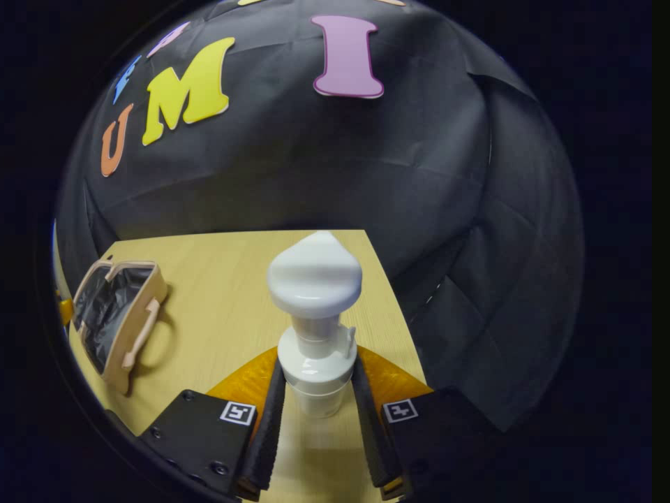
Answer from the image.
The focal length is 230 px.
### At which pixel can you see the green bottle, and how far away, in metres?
I can't spot any green bottle.

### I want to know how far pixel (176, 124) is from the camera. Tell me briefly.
That's 0.431 metres.

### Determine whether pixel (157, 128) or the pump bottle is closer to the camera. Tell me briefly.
the pump bottle

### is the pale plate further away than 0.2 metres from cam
This image doesn't seem to have a pale plate in it.

